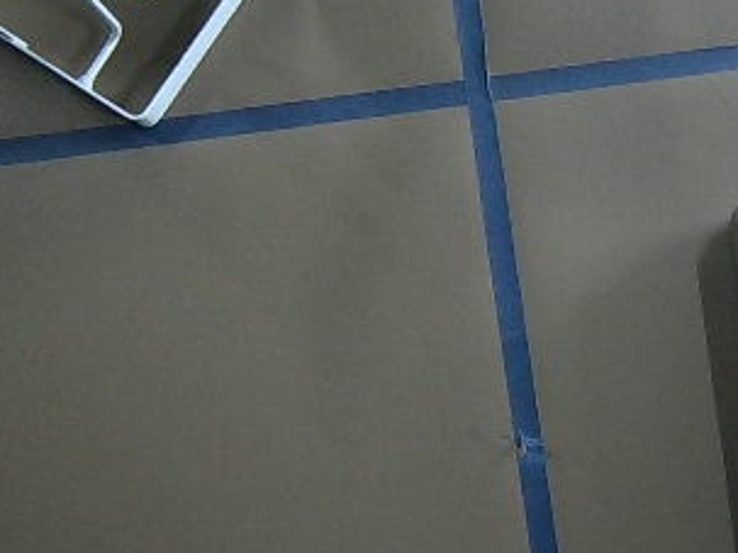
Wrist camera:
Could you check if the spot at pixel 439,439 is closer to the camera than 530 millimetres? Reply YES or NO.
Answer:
YES
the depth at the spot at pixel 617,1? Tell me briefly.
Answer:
About 423 millimetres.
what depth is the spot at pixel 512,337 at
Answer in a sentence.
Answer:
Its depth is about 417 millimetres.
